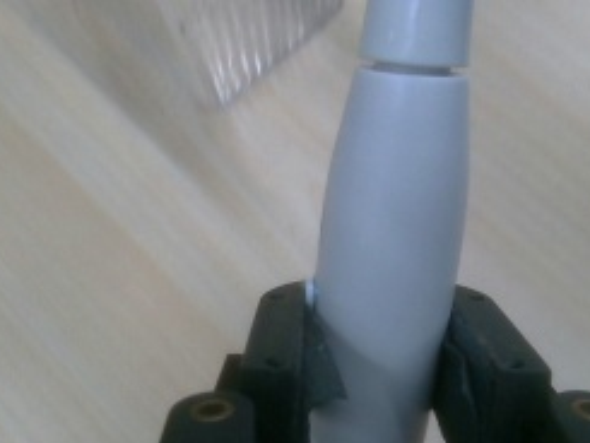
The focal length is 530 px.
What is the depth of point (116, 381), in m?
0.194
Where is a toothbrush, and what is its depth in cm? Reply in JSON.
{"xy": [391, 232], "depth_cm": 8.1}
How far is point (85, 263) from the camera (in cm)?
20.3
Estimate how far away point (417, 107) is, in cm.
7.6
